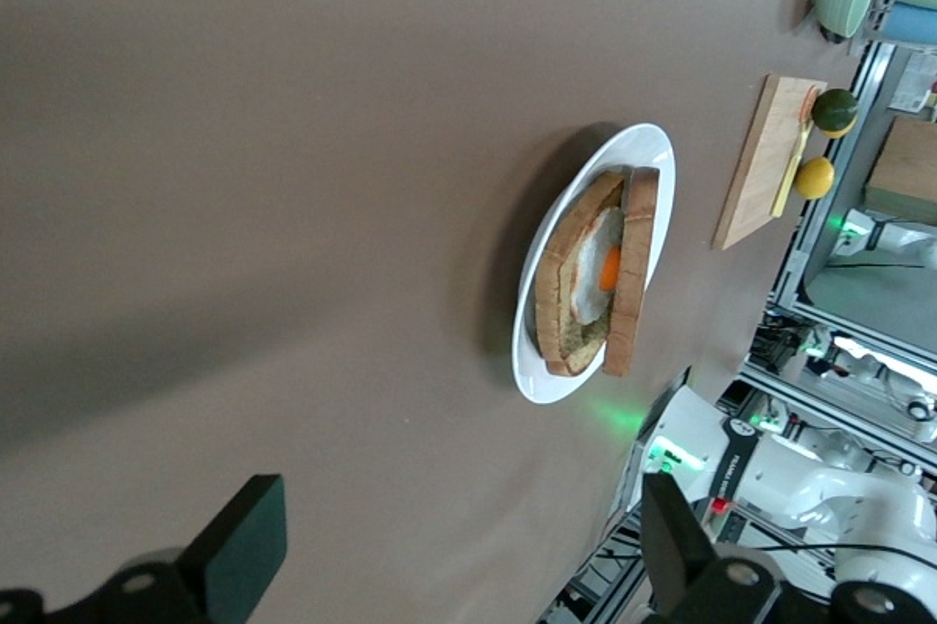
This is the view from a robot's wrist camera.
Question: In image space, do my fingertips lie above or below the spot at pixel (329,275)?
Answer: below

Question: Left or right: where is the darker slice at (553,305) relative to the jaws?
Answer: right

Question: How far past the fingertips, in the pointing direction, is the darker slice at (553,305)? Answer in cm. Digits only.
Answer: 24.4

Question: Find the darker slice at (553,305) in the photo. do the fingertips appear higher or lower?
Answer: lower

